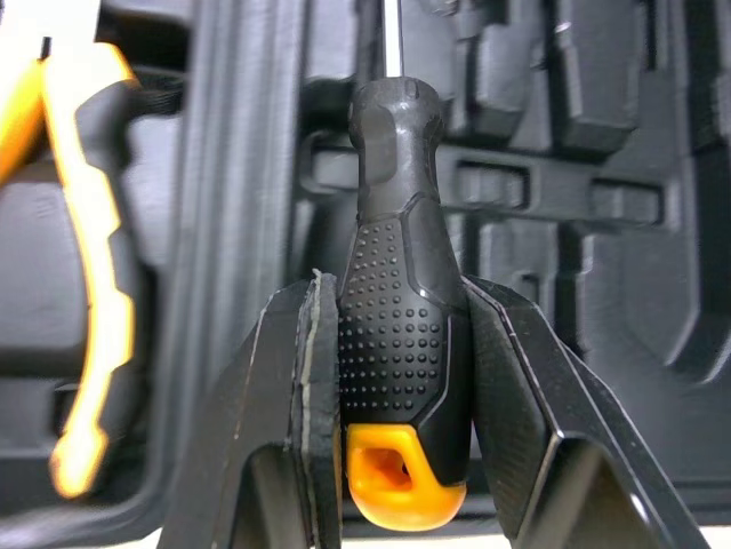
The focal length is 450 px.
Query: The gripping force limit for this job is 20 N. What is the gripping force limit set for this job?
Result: The gripping force limit is 20 N.
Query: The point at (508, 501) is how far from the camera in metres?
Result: 0.065 meters.
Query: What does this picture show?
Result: A gripper's two dark jaws hold a screwdriver by its handle above a black moulded tool case, with another tool lying to the left.
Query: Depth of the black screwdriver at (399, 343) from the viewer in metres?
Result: 0.077 meters.
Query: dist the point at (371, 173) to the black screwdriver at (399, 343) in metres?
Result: 0.035 meters.
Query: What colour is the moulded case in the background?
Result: The case is black.
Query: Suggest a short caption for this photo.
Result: Gripper holding a screwdriver over a tool case
